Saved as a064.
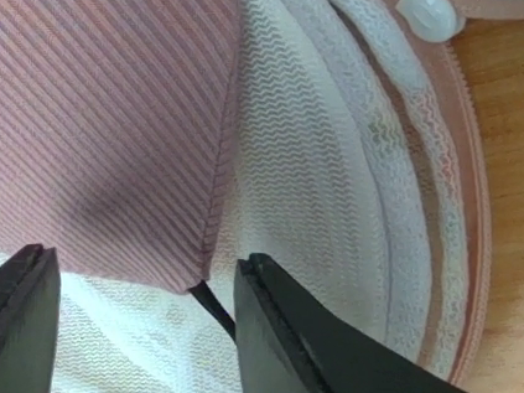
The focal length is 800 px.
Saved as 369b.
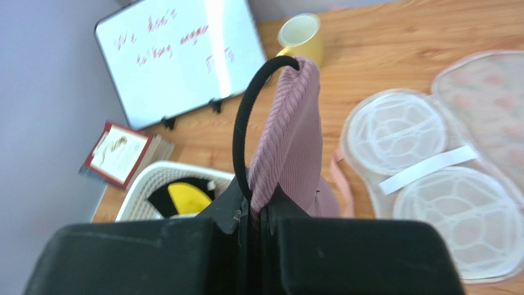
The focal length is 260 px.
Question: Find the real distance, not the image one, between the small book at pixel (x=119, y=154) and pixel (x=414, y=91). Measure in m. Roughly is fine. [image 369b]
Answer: ~0.63m

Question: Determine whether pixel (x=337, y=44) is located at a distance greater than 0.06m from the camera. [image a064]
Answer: yes

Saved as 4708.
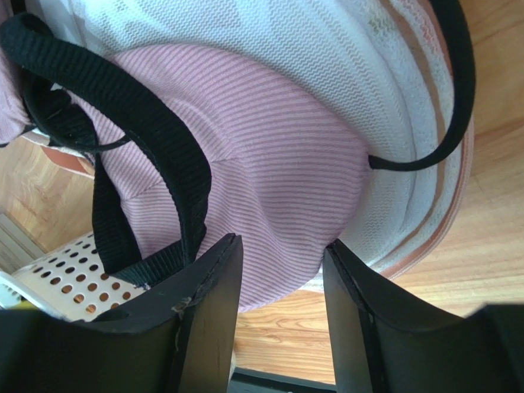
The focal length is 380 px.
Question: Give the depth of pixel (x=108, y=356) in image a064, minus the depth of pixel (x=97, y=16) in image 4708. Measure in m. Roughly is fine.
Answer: 0.07m

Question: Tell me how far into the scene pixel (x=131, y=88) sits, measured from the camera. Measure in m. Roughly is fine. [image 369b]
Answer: ~0.69m

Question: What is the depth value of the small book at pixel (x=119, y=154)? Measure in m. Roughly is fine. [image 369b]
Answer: ~0.62m

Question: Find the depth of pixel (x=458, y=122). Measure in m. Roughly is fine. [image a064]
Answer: ~0.14m

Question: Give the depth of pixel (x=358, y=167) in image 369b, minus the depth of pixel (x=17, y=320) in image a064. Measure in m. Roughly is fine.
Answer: 0.35m

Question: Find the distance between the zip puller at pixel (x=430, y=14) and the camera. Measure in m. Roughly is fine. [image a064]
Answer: ~0.13m

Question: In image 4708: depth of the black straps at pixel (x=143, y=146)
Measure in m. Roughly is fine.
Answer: ~0.13m

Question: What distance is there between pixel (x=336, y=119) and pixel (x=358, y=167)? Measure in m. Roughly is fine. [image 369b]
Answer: ~0.11m

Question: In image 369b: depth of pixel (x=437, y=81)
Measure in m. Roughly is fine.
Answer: ~0.46m

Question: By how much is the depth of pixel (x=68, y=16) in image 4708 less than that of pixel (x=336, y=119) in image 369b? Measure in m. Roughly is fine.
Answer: 0.39m

